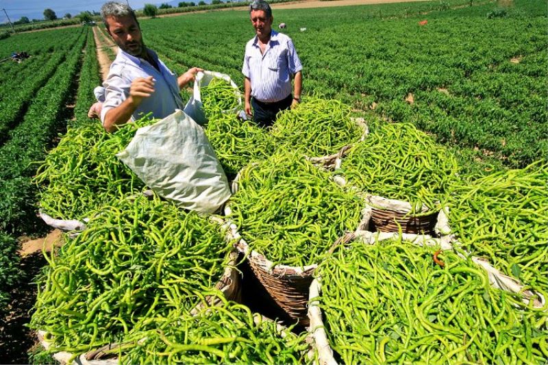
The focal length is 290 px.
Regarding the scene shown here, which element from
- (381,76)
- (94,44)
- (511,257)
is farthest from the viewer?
(94,44)

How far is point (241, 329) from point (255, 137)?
2.27m

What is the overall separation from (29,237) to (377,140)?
6457mm

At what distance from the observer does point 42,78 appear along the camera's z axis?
21.4m

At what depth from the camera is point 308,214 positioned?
2428 mm

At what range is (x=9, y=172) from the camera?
19.6 ft

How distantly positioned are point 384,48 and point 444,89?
718 centimetres

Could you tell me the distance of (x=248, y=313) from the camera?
1.74m

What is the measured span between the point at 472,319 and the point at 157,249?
1.97 meters

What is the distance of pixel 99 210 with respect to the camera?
2.30 metres

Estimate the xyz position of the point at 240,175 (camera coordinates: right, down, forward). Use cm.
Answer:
(-35, -7, 305)

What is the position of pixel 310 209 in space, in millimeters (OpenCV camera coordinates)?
(311, 226, 2494)

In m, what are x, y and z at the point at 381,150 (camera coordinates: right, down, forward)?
(1.07, -0.32, 2.95)

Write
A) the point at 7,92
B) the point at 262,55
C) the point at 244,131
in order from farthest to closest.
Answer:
the point at 7,92 → the point at 262,55 → the point at 244,131

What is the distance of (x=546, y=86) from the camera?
9.00 meters

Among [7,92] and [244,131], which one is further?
[7,92]

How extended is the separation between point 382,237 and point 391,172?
0.75 m

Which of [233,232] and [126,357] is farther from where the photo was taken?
[233,232]

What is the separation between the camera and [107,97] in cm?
294

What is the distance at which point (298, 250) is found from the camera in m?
2.37

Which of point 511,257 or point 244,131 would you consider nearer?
point 511,257

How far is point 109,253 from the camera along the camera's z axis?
1.96 meters

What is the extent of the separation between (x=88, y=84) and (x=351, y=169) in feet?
63.1
